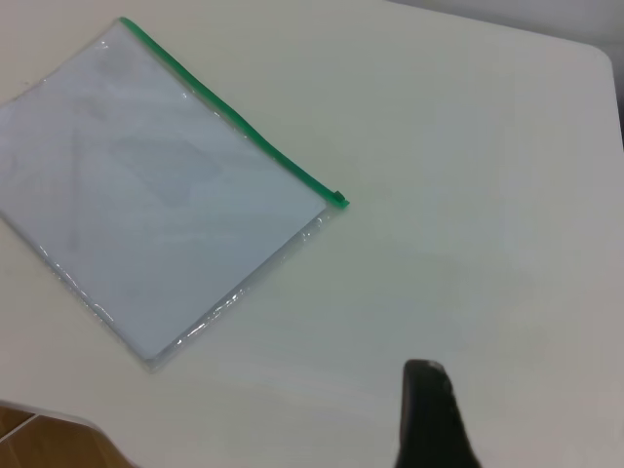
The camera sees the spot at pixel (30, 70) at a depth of 59.4 centimetres.
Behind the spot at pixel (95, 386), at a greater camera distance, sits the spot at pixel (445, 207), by 12.8 centimetres.
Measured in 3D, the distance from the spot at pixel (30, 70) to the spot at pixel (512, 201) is 49.5 centimetres.
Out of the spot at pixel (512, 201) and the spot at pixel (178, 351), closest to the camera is the spot at pixel (178, 351).
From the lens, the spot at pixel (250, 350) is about 47.7 centimetres away.
